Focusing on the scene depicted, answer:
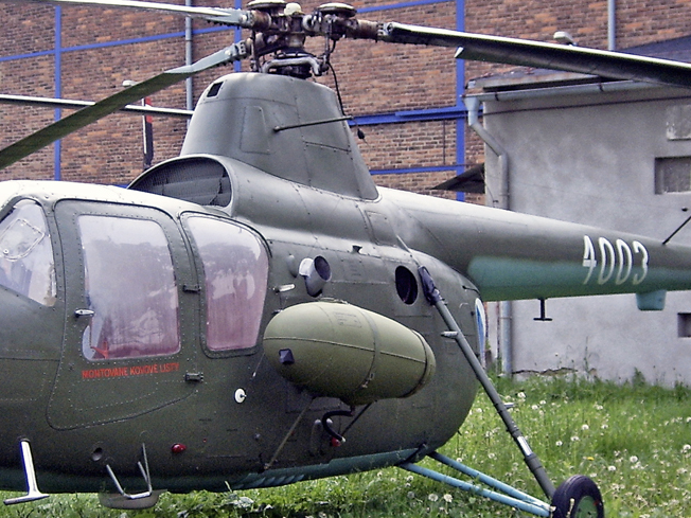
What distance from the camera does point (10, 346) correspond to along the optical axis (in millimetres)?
4729

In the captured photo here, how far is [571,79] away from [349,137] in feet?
24.7

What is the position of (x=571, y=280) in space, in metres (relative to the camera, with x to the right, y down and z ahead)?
(1.73, 0.16, 8.47)

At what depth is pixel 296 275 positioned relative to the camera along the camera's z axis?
19.8ft

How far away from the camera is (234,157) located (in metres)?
6.49

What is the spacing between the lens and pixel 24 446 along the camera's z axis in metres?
4.78

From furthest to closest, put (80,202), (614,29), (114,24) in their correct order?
1. (114,24)
2. (614,29)
3. (80,202)

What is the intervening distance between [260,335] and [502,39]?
6.57 feet

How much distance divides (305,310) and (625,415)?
5.94 metres

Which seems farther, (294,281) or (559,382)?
(559,382)

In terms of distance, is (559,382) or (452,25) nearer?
(559,382)

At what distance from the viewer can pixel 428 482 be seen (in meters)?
8.01

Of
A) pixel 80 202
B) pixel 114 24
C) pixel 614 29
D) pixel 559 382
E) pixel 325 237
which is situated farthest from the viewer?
pixel 114 24

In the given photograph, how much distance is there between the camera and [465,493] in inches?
295

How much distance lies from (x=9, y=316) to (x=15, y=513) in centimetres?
221

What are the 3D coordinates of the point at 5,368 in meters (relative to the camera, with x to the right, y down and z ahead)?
(-1.51, 0.49, 4.71)

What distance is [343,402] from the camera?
592 cm

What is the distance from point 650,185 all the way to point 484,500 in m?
7.68

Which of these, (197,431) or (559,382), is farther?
(559,382)

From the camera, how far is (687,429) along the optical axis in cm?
998

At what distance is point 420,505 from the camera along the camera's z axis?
274 inches

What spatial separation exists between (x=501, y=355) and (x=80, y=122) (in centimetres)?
1025

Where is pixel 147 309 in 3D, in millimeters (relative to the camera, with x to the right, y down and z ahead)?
(-970, 250, 5248)
